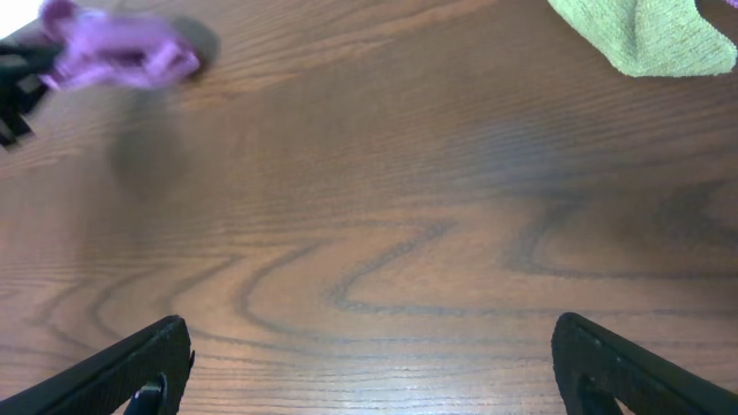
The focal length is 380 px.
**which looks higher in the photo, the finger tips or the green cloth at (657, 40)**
The green cloth at (657, 40) is higher in the photo.

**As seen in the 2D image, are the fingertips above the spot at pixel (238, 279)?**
No.

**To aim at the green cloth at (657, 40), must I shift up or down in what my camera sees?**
Nudge it up.

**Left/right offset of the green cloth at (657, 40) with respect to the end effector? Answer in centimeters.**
Probably 17.9 cm right.

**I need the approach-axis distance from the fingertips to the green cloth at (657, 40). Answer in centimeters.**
Roughly 17.9 cm.

